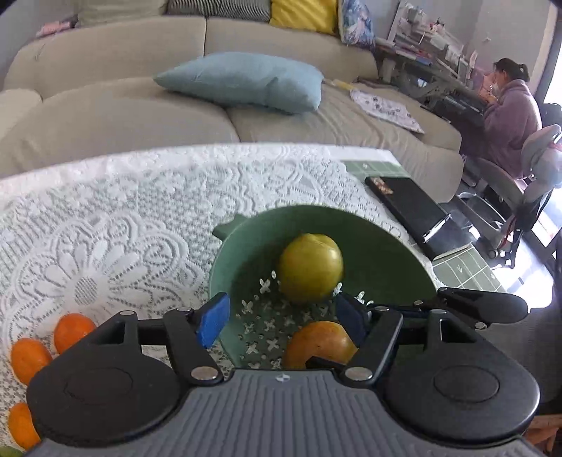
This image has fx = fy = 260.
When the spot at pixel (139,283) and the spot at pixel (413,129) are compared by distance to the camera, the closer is the spot at pixel (139,283).
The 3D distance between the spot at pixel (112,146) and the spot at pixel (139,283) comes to 336 mm.
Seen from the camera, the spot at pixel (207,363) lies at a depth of 63 mm.
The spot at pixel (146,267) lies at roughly 255 mm from the camera.
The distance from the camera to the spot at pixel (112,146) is 412 mm.
